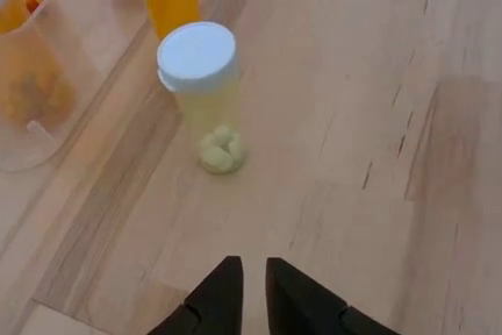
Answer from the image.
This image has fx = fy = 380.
Based on this wrist cam shot, is the narrow bottle near (202, 90) left of where the TCP is now? (yes/no) Answer: yes
With 0.02 m more along my pointing direction, would I still be short of the narrow bottle near (202, 90)? (yes/no) Answer: yes
